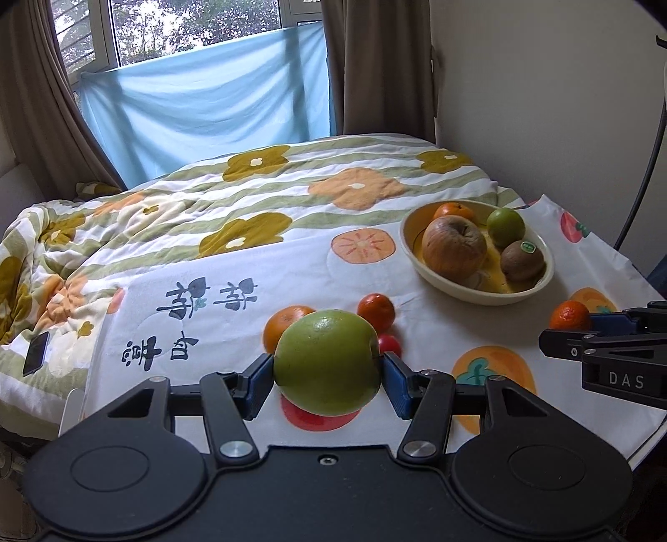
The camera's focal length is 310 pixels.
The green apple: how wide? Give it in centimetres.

4.7

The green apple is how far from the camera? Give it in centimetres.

12.6

